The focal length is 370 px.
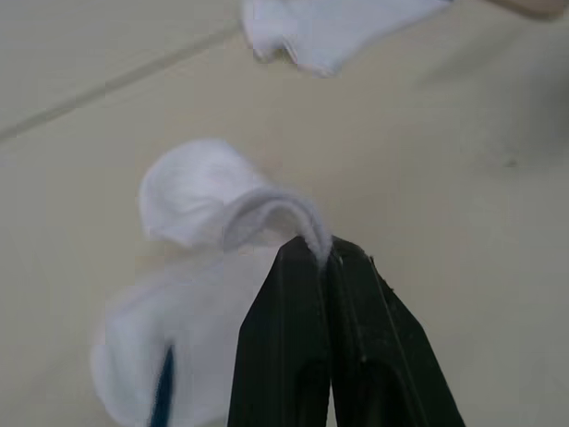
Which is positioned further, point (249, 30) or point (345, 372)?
point (249, 30)

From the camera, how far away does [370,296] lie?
6.8cm

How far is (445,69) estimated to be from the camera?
12.11 inches

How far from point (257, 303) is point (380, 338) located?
24 mm

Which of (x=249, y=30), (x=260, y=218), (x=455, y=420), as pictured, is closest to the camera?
(x=455, y=420)

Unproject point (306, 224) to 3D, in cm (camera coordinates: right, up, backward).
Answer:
(0.5, -0.2, -8.4)

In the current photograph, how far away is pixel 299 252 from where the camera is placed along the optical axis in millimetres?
80

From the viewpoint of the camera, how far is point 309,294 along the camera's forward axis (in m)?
0.069

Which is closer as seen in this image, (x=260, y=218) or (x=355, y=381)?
(x=355, y=381)

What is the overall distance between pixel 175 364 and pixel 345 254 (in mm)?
119

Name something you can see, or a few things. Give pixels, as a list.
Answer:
- sock [195, 198]

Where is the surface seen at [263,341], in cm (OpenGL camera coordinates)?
(-0.4, -2.2, -6.2)

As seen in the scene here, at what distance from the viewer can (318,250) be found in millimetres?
82

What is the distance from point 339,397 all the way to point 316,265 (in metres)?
0.025

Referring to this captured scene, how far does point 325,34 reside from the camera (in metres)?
0.326

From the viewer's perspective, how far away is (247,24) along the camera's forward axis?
1.091 feet

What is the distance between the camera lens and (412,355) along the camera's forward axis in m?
0.061

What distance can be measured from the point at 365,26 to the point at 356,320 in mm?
341
